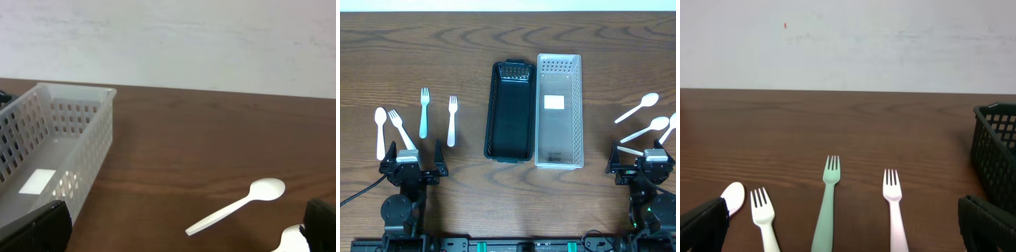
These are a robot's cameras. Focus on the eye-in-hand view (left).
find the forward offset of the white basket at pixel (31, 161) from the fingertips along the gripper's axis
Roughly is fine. 23 centimetres forward.
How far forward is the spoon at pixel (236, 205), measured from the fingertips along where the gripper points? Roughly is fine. Approximately 18 centimetres.
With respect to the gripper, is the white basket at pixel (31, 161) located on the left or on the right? Left for the white basket at pixel (31, 161).
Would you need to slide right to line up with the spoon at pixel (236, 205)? yes
